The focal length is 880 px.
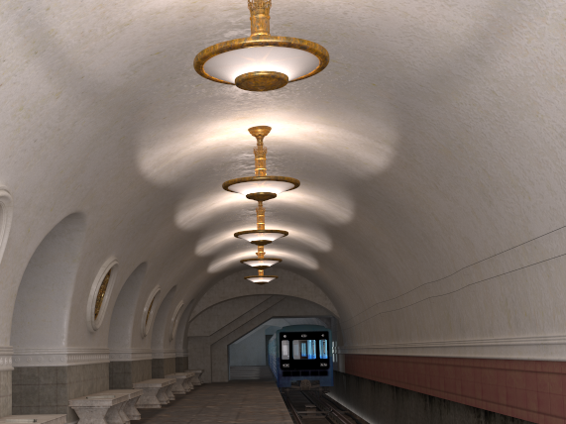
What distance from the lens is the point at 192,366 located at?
31559mm

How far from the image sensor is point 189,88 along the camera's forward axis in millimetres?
9320

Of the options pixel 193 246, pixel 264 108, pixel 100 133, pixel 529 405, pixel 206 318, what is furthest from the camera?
pixel 206 318

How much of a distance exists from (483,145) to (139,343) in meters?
11.7

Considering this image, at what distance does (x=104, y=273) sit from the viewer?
13.1 meters

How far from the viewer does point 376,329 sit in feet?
72.7

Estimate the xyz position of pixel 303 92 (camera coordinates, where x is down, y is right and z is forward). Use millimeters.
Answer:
(-1319, 220, 9966)

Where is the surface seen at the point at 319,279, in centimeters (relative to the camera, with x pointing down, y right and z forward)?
(218, 116, 2827)

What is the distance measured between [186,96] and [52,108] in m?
2.21

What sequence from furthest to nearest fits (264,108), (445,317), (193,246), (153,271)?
(193,246) > (153,271) > (445,317) > (264,108)

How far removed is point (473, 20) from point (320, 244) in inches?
575

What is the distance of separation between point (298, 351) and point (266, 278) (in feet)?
30.4

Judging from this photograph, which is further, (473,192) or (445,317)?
(445,317)

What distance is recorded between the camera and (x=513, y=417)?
1081 centimetres

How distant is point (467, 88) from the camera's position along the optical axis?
318 inches

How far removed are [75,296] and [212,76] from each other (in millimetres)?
6077

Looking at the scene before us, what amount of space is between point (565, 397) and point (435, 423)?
7.12 m

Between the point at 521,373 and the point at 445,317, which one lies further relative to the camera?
the point at 445,317

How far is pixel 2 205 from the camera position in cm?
773

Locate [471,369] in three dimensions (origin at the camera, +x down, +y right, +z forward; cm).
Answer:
(221, 262, 1250)

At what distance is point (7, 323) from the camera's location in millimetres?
8907

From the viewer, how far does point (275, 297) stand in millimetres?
32034

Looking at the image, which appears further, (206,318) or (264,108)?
(206,318)
